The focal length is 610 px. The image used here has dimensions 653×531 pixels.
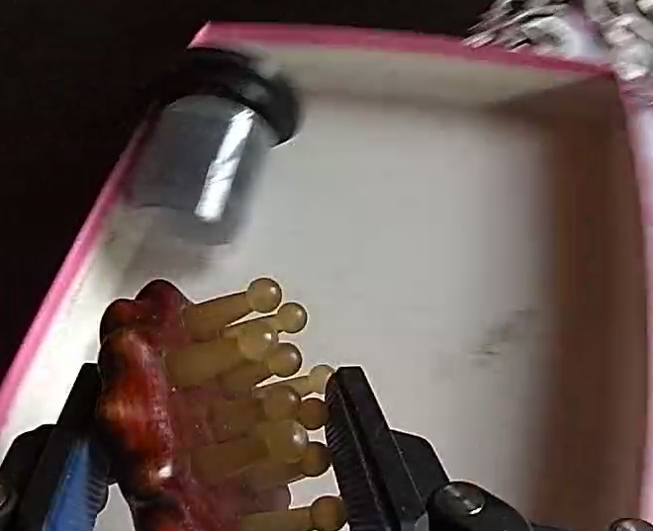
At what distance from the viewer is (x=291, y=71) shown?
258 mm

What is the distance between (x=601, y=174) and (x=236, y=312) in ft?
0.59

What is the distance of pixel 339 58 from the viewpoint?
0.25 meters

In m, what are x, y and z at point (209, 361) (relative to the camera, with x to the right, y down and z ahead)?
(-0.019, 0.016, 0.099)

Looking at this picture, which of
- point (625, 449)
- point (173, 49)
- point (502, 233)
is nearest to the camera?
point (625, 449)

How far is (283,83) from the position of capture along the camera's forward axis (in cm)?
21.1

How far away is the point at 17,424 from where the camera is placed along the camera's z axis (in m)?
0.17

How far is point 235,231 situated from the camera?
8.33 inches

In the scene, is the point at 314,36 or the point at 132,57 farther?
the point at 132,57

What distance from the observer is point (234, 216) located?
0.681 ft

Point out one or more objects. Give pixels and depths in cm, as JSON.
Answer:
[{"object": "grey jar", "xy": [208, 162], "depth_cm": 20.0}, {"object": "pink-rimmed box", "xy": [66, 281], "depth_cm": 19.2}, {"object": "reddish wooden massage brush", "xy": [185, 438], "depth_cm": 9.4}]

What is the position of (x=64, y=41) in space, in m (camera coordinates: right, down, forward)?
(-0.150, -0.131, 0.313)

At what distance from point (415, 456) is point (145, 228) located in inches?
5.89

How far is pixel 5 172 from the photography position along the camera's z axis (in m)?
0.26

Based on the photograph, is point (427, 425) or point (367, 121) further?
point (367, 121)

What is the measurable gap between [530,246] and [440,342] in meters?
0.05

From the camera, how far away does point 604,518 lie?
157mm

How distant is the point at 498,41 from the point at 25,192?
23.7 cm
